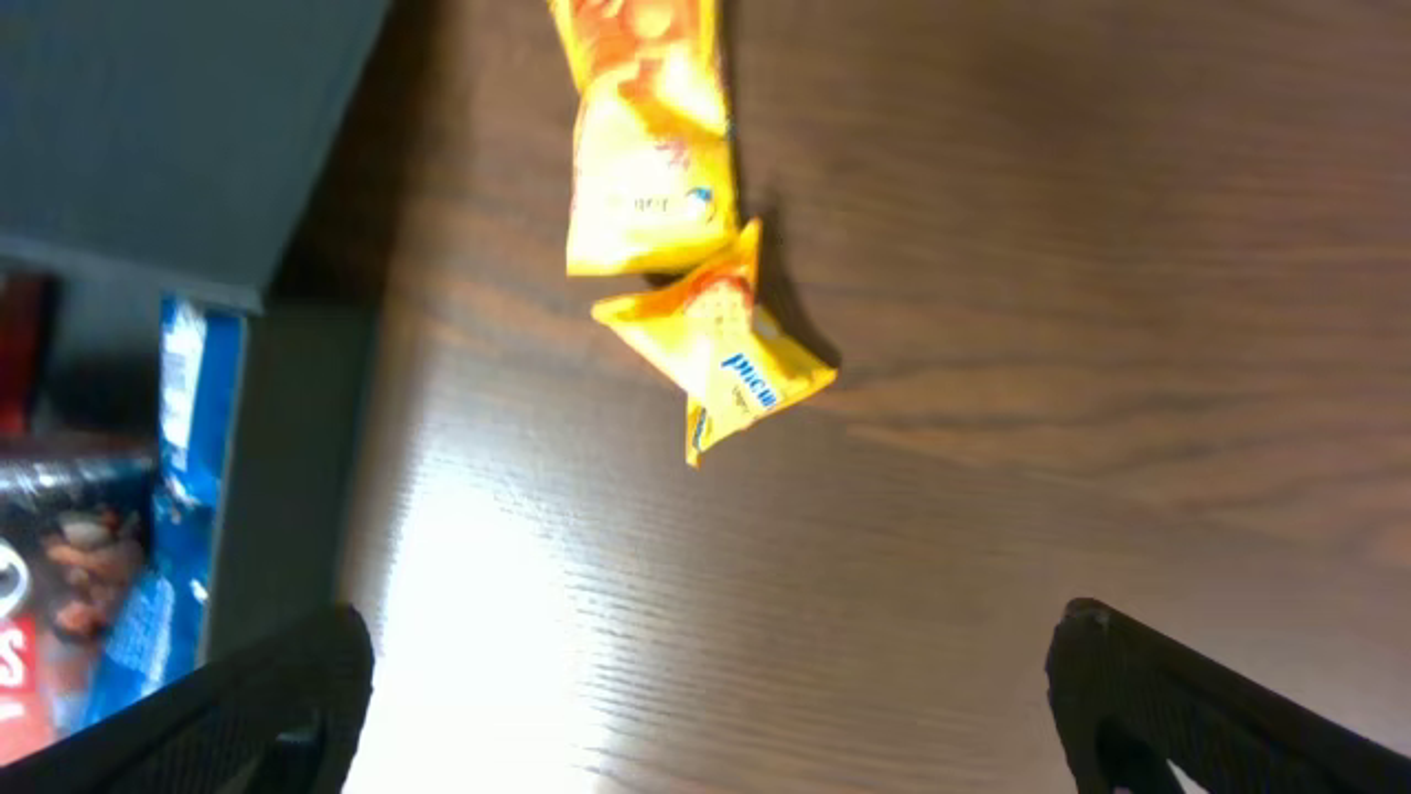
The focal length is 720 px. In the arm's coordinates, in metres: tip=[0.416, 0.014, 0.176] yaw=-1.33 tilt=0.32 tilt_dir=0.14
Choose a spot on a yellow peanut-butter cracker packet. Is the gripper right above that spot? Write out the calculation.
Yellow peanut-butter cracker packet: at (697, 329)
Spot straight below the gripper: (686, 439)
Gap right in the picture ≈ 0.003 m
Gap up in the picture ≈ 0.039 m
Picture right, in the arm's axes = (cos(yaw), sin(yaw)) = (cos(-1.33), sin(-1.33)) = (0.238, -0.971)
Picture up, in the arm's axes = (-sin(yaw), cos(yaw)) = (0.971, 0.238)
Move = gap right × picture right + gap up × picture up = 0.003 × (0.238, -0.971) + 0.039 × (0.971, 0.238) = (0.039, 0.006) m
New position = tip + move = (0.416, 0.014) + (0.039, 0.006) = (0.455, 0.020) m
Distance to move = √(0.039² + 0.006²) = 0.039 m
Lined up (within 0.02 m)? 0.039 ≥ 0.02, so no
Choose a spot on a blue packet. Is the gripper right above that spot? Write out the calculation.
Blue packet: at (155, 642)
Spot straight below the gripper: (686, 439)
Gap right in the picture ≈ -0.170 m
Gap up in the picture ≈ -0.061 m
Picture right, in the arm's axes = (cos(yaw), sin(yaw)) = (cos(-1.33), sin(-1.33)) = (0.238, -0.971)
Picture up, in the arm's axes = (-sin(yaw), cos(yaw)) = (0.971, 0.238)
Move = gap right × picture right + gap up × picture up = -0.170 × (0.238, -0.971) + (-0.061) × (0.971, 0.238) = (-0.100, 0.151) m
New position = tip + move = (0.416, 0.014) + (-0.100, 0.151) = (0.316, 0.165) m
Distance to move = √((-0.100)² + 0.151²) = 0.181 m
Lined up (within 0.02 m)? 0.181 ≥ 0.02, so no
